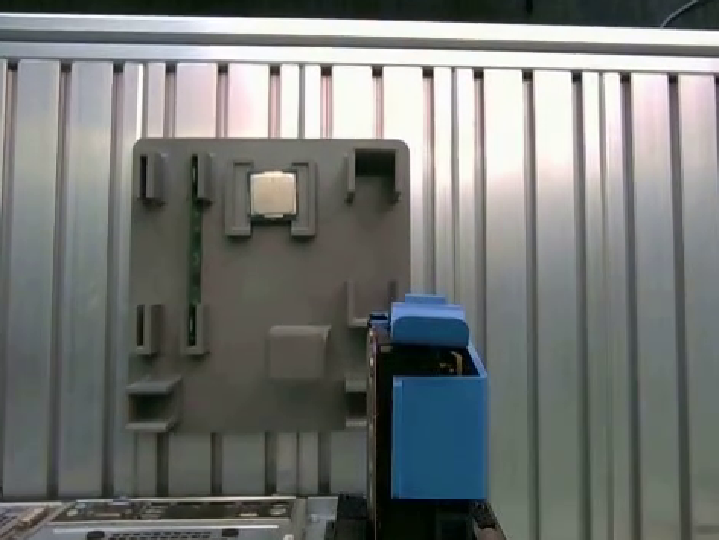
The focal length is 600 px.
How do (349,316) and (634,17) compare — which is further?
(634,17)

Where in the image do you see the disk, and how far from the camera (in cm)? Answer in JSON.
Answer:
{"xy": [434, 415], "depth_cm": 12.5}

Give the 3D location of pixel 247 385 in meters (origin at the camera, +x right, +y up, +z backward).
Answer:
(-0.082, -0.084, -0.445)

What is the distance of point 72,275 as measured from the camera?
45.1 cm

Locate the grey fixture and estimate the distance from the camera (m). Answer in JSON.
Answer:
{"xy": [274, 348], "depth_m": 0.310}

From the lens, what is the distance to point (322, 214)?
449 mm

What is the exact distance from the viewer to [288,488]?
44.7 cm

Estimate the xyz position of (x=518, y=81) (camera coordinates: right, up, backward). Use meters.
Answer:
(0.125, 0.148, -0.465)

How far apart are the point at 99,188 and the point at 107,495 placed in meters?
0.225

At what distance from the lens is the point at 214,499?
43.1 centimetres

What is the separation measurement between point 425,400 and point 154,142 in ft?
1.253

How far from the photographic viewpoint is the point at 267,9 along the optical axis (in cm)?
126.9

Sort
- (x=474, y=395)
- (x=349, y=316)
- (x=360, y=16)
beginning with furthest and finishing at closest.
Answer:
(x=360, y=16), (x=349, y=316), (x=474, y=395)

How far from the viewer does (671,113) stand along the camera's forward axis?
0.467 meters

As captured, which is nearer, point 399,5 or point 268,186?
point 268,186

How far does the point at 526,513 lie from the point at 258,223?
29.6cm

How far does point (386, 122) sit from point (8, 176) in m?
0.286

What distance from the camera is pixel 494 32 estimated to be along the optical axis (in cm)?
46.5

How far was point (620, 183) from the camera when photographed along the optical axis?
463mm
